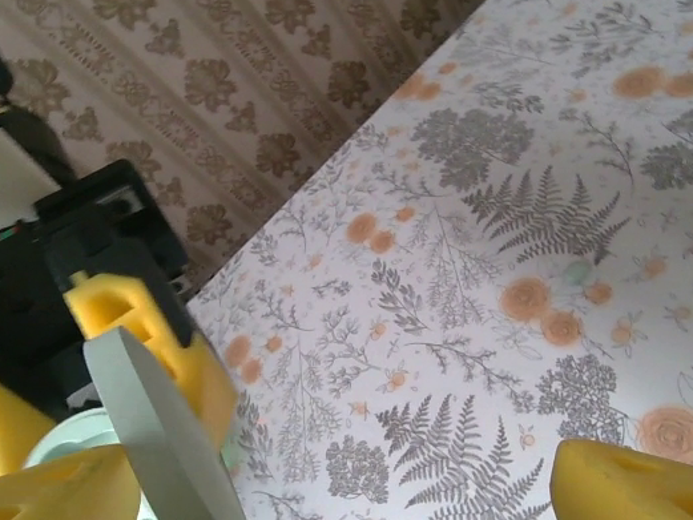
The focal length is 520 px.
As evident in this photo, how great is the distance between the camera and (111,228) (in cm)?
15.5

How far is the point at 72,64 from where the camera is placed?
1.889 feet

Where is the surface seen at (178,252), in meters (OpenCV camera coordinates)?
(-0.061, -0.003, 0.187)

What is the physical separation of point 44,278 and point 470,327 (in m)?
0.359

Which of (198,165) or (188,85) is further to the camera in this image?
(198,165)

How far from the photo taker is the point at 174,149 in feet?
2.221

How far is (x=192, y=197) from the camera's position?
2.364ft

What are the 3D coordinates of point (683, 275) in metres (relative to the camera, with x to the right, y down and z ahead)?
(0.246, 0.012, 0.378)

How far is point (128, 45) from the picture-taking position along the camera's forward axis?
59.3 cm

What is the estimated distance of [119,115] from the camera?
0.624 m

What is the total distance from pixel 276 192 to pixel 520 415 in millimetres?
503

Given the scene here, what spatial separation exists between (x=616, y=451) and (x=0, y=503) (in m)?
0.092

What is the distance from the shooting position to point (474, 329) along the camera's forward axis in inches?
17.71

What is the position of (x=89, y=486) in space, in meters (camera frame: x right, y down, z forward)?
(-0.039, 0.034, 0.076)

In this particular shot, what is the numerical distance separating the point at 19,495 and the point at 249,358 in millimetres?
525

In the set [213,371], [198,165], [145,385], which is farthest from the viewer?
[198,165]

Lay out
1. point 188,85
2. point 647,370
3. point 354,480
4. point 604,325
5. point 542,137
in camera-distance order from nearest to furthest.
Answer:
1. point 647,370
2. point 604,325
3. point 354,480
4. point 542,137
5. point 188,85

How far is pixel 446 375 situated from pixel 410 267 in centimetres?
12.6

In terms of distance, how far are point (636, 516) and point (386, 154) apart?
23.33 inches

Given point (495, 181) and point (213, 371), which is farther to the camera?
point (495, 181)

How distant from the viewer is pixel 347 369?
19.78 inches

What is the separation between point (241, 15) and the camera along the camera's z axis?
633mm

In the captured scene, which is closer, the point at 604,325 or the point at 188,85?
the point at 604,325
